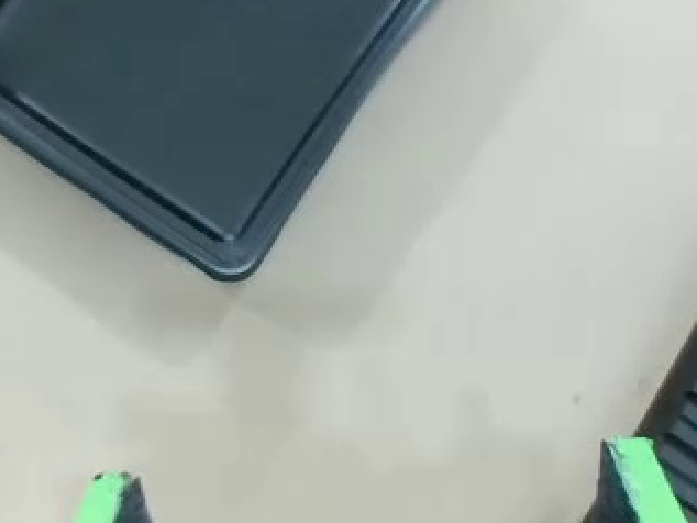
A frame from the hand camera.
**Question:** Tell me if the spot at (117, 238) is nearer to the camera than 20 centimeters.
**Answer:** no

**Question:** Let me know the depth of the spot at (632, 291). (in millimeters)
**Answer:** 261

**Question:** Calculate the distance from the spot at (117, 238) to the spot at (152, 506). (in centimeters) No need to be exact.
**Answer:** 8

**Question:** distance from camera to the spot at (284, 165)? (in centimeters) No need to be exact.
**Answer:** 25

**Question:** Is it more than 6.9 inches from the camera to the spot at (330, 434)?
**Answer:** yes

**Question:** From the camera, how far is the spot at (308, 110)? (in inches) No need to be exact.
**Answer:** 10

